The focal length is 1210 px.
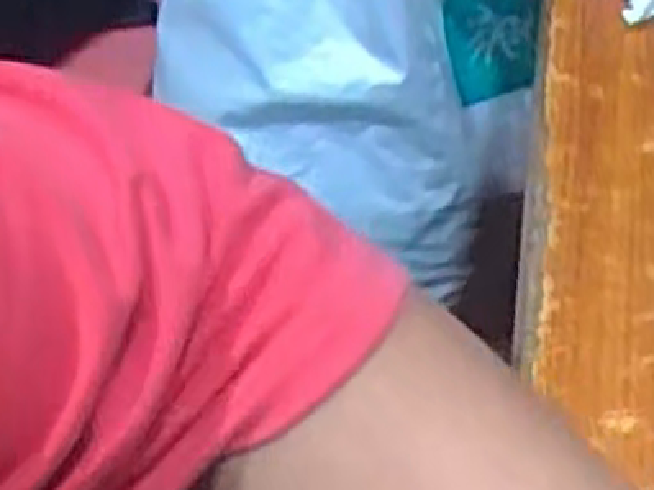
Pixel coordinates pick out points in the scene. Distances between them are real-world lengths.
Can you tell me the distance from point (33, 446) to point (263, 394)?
0.053m

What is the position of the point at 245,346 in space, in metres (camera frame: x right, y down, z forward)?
(-0.018, 0.023, 0.270)

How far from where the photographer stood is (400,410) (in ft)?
0.873

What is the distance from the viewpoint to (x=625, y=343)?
1.327ft

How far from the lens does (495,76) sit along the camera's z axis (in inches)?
35.72

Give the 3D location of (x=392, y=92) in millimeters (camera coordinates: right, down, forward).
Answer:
(43, -100, 802)

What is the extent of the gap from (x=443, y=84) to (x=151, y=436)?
57.3 centimetres

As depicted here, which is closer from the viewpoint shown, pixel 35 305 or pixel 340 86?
pixel 35 305

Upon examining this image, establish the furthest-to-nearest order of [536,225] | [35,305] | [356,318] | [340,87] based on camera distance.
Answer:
[340,87], [536,225], [356,318], [35,305]

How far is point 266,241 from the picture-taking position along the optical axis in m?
0.274

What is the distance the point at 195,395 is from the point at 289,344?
0.078 ft

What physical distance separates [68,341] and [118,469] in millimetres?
35

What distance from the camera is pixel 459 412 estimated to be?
268 mm

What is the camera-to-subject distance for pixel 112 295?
24.9 cm

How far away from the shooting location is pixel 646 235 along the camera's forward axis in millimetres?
447

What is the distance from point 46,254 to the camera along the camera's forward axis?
24.4 centimetres

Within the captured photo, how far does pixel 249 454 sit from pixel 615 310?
184 mm

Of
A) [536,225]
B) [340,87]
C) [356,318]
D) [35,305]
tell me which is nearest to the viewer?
[35,305]

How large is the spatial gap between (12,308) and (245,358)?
5.6 cm

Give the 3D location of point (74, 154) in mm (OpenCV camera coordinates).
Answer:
(-55, -20, 259)

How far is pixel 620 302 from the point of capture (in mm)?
420
